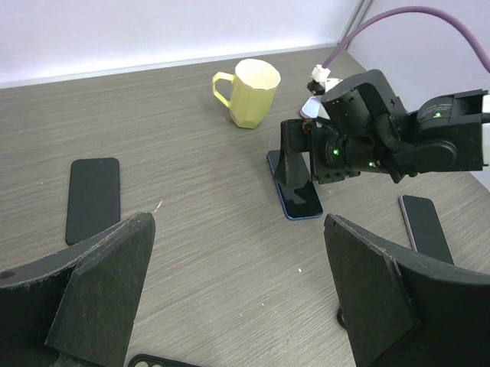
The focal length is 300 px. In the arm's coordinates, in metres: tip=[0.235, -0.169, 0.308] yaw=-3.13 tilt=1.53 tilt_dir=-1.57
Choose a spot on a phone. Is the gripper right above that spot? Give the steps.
Phone: at (94, 195)
Where the gripper would land: (194, 336)
Error right in the image ≈ -0.166 m
Error up in the image ≈ 0.184 m
Image right, in the arm's axes = (cos(yaw), sin(yaw)) = (cos(-3.13), sin(-3.13)) = (-1.000, -0.012)
Image up, in the arm's axes = (-sin(yaw), cos(yaw)) = (0.012, -1.000)
Move = error right * image right + error up * image up = -0.166 * (-1.000, -0.012) + 0.184 * (0.012, -1.000) = (0.168, -0.182) m
Goal = tip + move = (0.235, -0.169) + (0.168, -0.182) = (0.403, -0.351) m
Length of the move = sqrt(0.168^2 + (-0.182)^2) = 0.248 m
Lined up (within 0.02 m)? 0.248 >= 0.02, so no
